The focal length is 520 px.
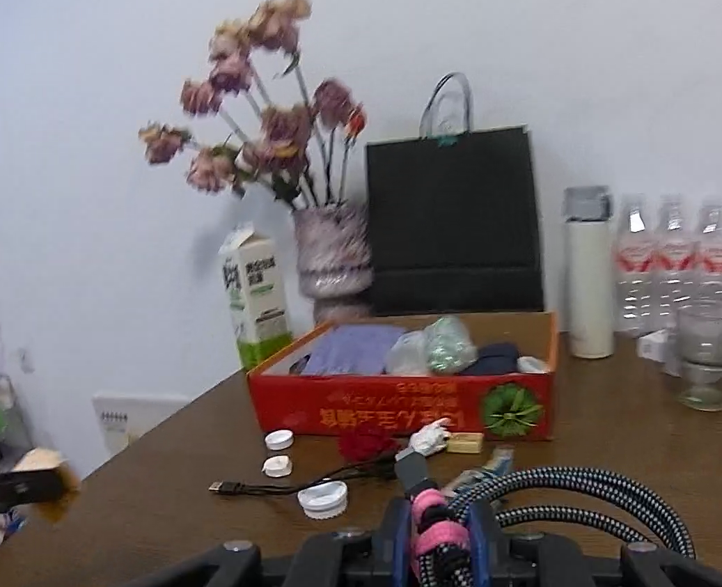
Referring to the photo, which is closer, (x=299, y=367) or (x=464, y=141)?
(x=299, y=367)

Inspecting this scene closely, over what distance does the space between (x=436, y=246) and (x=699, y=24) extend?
0.562 meters

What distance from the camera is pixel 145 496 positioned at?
18.55 inches

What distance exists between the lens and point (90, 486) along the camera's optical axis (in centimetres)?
50.8

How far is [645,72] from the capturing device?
662 mm

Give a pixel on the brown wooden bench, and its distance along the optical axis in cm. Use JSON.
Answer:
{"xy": [681, 464], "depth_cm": 36.8}

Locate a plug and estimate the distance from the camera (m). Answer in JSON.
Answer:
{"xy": [271, 489], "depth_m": 0.445}

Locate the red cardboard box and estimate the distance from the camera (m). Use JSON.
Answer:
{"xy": [403, 405], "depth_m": 0.498}

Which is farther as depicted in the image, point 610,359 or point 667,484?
point 610,359

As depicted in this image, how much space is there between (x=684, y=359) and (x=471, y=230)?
351 millimetres

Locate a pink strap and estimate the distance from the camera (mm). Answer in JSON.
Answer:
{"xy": [438, 530], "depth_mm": 115}

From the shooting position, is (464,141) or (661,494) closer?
(661,494)

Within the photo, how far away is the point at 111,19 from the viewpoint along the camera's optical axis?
1060mm

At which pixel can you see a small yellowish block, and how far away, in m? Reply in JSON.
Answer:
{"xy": [464, 443], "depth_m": 0.459}

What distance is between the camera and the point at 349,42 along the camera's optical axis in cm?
84.4

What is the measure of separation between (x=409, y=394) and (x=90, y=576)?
1.125 ft

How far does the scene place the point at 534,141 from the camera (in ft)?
2.499

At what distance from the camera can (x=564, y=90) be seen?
0.723 meters

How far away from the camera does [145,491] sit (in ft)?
1.571

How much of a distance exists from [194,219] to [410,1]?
60.9 centimetres

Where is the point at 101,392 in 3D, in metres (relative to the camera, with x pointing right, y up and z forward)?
(-0.760, -0.249, 1.349)

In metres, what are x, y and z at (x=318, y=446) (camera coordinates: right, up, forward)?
(-0.046, -0.157, 0.521)

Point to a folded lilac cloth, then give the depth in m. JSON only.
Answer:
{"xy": [347, 349], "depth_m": 0.664}
